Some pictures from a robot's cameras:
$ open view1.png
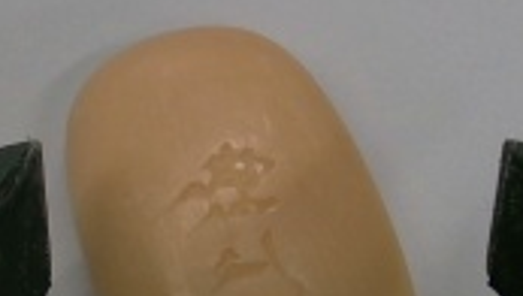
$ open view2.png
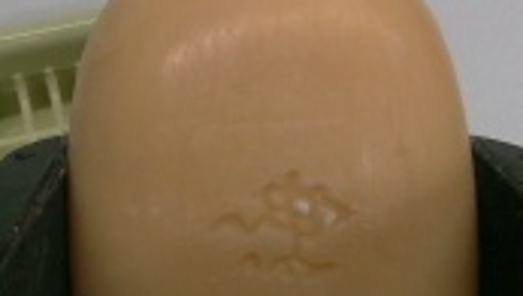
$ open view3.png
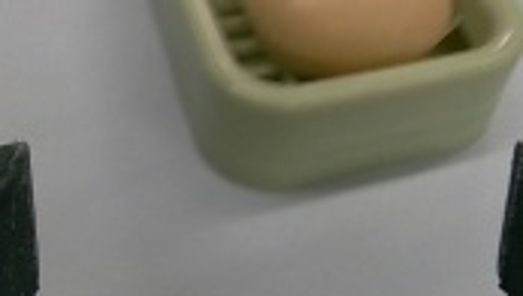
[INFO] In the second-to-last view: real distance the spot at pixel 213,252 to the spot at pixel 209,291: 0.5 cm
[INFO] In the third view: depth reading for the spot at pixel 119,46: 20.1 cm
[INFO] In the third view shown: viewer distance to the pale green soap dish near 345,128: 16.2 cm
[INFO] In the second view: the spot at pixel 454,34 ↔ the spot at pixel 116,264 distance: 17.6 cm
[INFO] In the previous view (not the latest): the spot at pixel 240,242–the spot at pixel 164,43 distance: 2.6 cm
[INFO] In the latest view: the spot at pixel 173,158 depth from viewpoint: 17.9 cm
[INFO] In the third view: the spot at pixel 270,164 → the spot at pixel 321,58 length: 2.9 cm
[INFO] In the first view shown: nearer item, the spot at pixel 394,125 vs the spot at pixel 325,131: the spot at pixel 325,131
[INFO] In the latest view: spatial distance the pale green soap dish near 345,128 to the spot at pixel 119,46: 8.0 cm
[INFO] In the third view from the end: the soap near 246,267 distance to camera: 11.7 cm
